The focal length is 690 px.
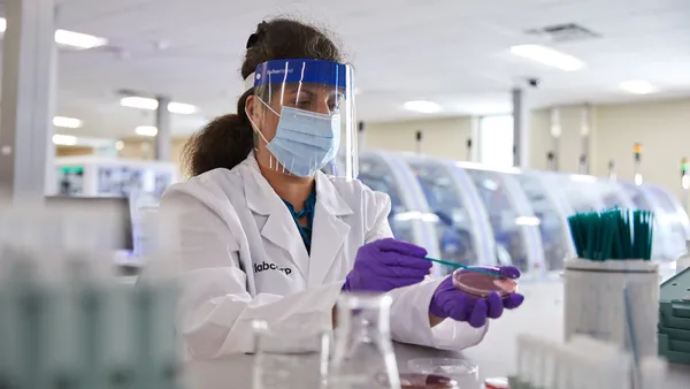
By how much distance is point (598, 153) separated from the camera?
10.3 metres

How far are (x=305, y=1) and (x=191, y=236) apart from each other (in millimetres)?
4316

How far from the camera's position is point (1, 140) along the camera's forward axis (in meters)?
3.26

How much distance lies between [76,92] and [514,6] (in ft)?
22.9

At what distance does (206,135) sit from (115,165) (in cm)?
656

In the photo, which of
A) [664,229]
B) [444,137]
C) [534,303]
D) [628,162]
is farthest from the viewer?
[444,137]

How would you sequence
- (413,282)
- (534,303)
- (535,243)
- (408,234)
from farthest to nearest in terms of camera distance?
1. (535,243)
2. (408,234)
3. (534,303)
4. (413,282)

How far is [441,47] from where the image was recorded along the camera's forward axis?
6.96 metres

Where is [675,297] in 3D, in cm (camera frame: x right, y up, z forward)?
(60, -19, 126)

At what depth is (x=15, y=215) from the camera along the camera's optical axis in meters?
0.45

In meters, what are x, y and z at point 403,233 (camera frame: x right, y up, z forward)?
(0.36, -0.24, 4.29)

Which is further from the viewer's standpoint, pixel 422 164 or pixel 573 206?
pixel 573 206

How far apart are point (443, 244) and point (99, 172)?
15.7ft

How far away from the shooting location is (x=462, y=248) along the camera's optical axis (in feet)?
15.4

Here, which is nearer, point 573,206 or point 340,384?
point 340,384

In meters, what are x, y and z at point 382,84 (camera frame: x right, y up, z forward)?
(0.49, 1.43, 9.01)

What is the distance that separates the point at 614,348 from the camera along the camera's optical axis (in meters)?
0.66

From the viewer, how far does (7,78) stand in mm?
3266

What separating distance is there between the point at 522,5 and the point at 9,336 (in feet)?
18.0

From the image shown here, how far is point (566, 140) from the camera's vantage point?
10.5 m

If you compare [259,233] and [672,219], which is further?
[672,219]

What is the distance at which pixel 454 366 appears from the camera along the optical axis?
1.12 m

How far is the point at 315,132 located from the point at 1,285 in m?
1.26
